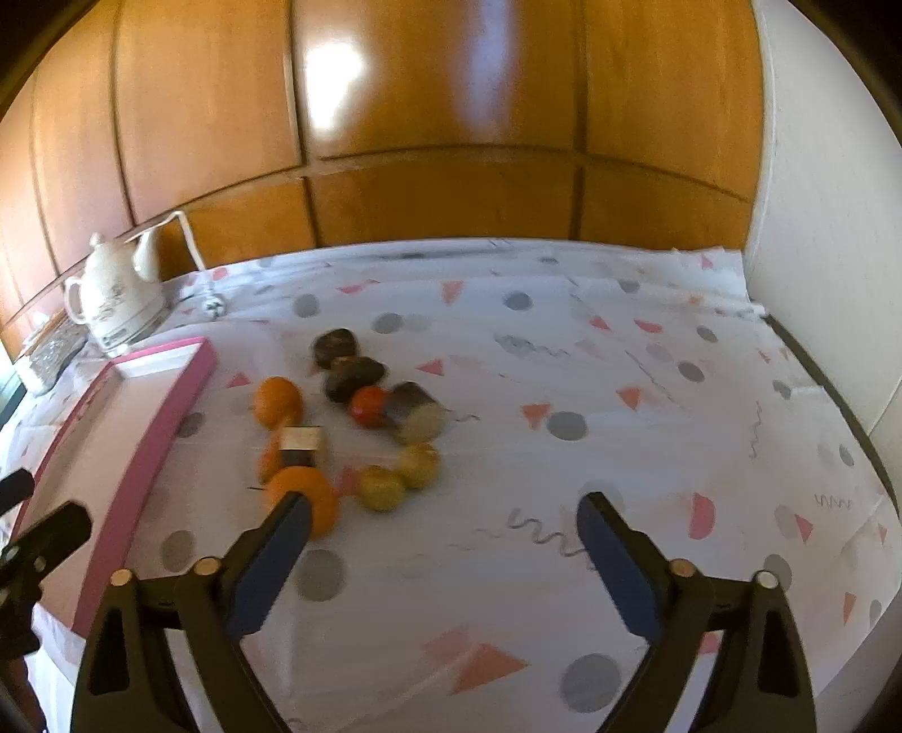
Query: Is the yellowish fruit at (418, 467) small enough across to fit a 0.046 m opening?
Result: yes
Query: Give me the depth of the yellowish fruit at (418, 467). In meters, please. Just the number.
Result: 0.194
